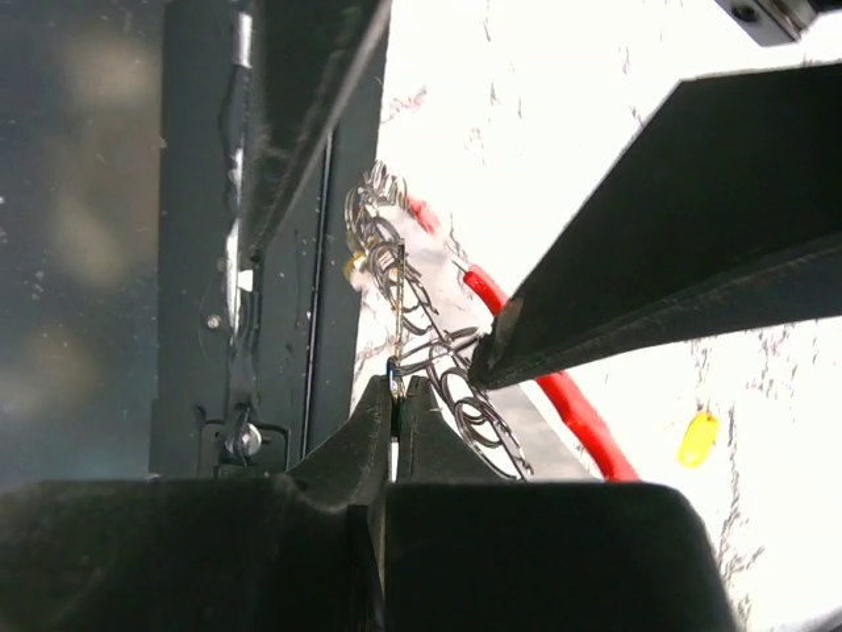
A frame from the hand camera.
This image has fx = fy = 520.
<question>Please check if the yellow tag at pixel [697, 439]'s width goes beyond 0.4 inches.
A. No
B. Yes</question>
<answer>B</answer>
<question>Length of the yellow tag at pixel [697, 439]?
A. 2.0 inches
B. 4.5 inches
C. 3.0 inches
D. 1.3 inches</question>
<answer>A</answer>
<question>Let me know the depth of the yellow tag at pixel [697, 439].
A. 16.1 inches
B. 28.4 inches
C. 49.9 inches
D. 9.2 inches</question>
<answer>A</answer>
